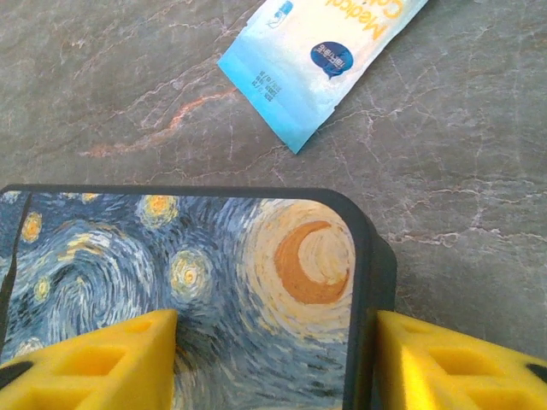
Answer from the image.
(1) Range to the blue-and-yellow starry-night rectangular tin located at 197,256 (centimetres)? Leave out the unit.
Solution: 9.6
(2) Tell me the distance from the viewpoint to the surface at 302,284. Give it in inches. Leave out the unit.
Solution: 3.1
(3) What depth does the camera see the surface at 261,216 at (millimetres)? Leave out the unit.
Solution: 89
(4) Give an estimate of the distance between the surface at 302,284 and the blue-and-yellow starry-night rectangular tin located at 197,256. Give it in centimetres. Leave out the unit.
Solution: 3.3
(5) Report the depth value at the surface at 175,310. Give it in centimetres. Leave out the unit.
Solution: 9.2
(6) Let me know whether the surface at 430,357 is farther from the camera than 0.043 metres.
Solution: Yep.
